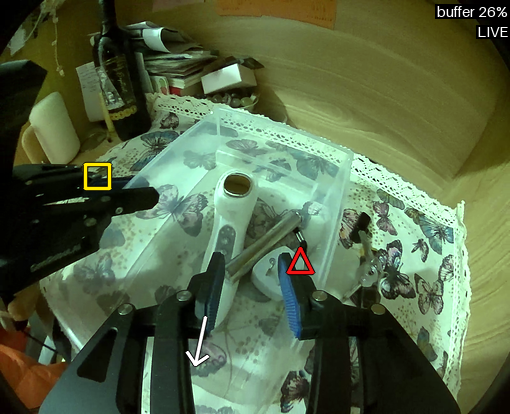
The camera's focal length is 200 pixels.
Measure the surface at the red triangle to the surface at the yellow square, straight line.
About 0.179 metres
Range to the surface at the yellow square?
About 0.120 metres
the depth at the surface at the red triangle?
About 0.155 metres
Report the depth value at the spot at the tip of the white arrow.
About 0.122 metres
